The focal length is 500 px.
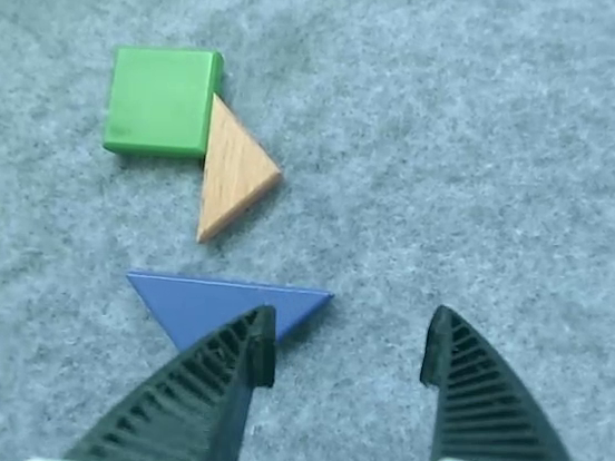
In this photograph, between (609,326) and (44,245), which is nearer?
(609,326)

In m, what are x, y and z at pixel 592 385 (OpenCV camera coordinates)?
(0.083, 0.046, 0.148)

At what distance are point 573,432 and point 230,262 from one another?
0.377 feet

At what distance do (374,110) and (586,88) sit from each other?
0.065m

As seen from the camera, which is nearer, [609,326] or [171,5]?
[609,326]

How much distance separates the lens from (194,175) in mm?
170

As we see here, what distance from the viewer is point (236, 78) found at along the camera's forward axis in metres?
0.172

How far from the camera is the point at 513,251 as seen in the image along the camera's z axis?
0.508 feet

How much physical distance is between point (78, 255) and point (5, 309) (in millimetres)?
32

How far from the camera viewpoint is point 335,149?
0.164m

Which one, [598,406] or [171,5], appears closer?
[598,406]

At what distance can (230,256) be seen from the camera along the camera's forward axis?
0.542 ft

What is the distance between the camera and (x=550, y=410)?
0.149 meters

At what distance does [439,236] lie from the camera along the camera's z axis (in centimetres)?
15.8

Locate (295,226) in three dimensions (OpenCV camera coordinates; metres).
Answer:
(-0.004, -0.001, 0.164)

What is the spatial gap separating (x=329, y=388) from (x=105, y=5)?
0.155 meters

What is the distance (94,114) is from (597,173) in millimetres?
167

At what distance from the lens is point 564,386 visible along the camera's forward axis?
0.149 m

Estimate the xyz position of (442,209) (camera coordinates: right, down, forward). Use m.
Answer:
(0.043, -0.007, 0.159)

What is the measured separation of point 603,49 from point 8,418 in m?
0.227

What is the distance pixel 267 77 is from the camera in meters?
0.170
